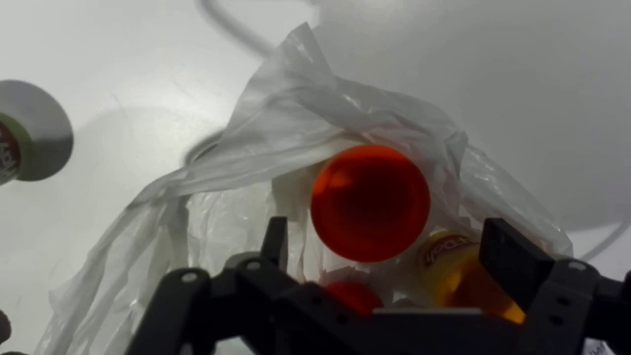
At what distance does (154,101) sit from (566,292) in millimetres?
192

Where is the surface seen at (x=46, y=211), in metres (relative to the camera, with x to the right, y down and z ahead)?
(-0.152, 0.018, 0.203)

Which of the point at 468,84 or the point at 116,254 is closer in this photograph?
the point at 116,254

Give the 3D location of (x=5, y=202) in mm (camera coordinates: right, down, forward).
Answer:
(-173, 12, 201)

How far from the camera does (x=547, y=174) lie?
0.704 feet

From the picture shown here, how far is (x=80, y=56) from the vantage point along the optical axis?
0.596ft

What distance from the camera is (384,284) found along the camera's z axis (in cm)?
22.1

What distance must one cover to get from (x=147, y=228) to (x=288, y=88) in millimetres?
97

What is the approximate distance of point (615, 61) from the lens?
0.650 ft

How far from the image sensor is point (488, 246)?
154 mm

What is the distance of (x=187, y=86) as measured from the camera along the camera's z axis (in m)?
0.189

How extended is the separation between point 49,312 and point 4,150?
0.356ft

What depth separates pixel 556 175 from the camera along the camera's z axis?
0.706 feet

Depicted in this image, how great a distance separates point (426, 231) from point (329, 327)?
146 millimetres

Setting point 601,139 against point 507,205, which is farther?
point 601,139

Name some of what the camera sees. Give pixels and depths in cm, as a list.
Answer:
- red-rimmed tub (369, 203): 15.9 cm
- orange-yellow tub (453, 276): 17.4 cm

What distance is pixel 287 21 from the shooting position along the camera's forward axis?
0.600 feet
